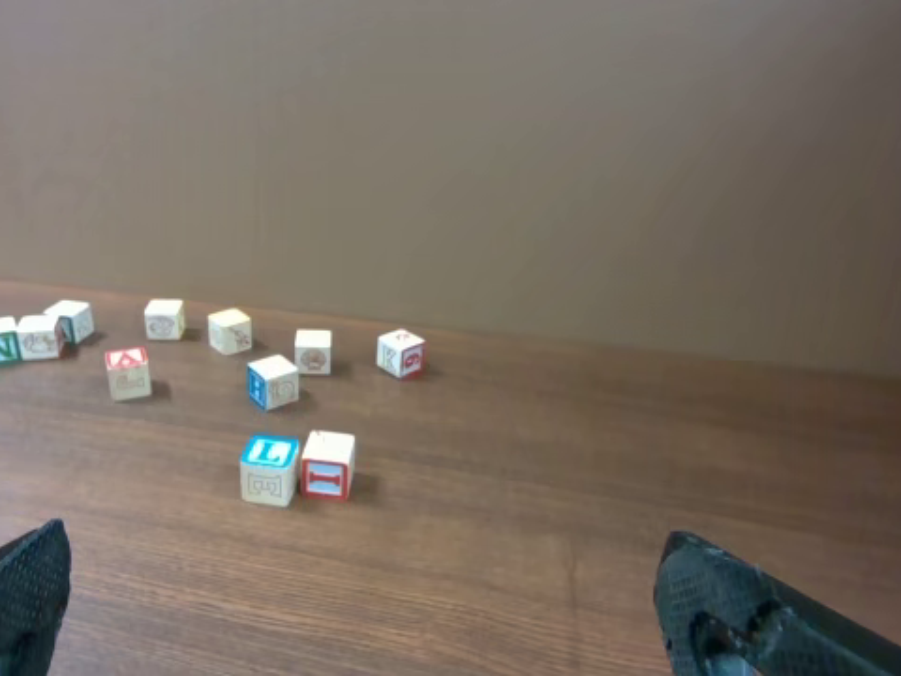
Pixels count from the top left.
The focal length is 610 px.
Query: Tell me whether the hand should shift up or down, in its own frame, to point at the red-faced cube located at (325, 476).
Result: down
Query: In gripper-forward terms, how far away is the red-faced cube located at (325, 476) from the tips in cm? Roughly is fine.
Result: 24 cm
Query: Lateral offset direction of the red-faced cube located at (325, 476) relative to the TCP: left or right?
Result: left
